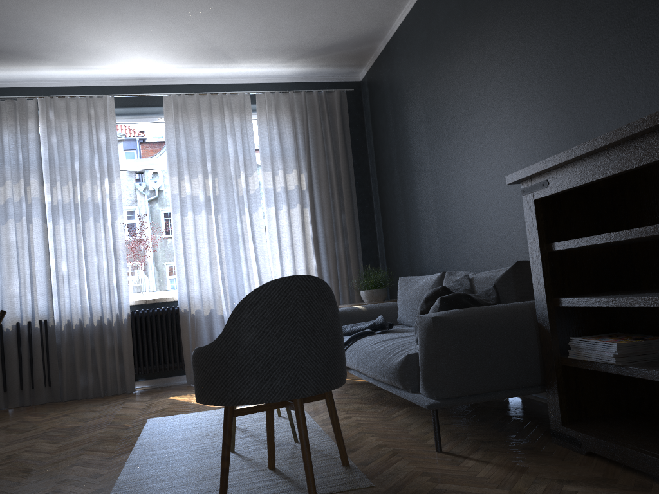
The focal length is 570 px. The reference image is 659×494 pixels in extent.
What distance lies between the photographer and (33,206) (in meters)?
5.19

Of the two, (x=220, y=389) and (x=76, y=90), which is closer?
(x=220, y=389)

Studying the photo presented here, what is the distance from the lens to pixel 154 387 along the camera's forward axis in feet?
17.7

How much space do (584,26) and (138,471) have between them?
2912mm

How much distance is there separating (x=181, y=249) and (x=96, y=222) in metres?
0.80

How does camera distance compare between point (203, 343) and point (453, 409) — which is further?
point (203, 343)

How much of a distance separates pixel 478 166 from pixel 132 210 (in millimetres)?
3546

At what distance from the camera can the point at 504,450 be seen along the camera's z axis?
94.5 inches

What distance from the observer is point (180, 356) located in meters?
5.49

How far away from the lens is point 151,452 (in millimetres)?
2942

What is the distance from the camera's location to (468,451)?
95.7 inches

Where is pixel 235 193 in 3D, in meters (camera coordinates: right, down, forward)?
(-0.91, -0.60, 5.54)

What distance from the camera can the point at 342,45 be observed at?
5297 millimetres

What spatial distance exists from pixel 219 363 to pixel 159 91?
4279 millimetres

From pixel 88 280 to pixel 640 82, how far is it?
4.56 meters

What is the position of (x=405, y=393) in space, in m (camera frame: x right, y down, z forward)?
(0.36, 0.66, 2.72)

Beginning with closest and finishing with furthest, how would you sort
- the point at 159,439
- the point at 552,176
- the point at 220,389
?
1. the point at 220,389
2. the point at 552,176
3. the point at 159,439

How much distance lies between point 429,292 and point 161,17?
3.15 meters

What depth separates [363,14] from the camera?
4744 mm

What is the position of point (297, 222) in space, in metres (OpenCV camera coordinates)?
(-0.32, -0.33, 5.63)

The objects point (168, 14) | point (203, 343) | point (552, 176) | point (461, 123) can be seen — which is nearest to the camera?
point (552, 176)

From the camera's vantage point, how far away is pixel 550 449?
2.35m

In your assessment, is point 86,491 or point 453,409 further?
point 453,409
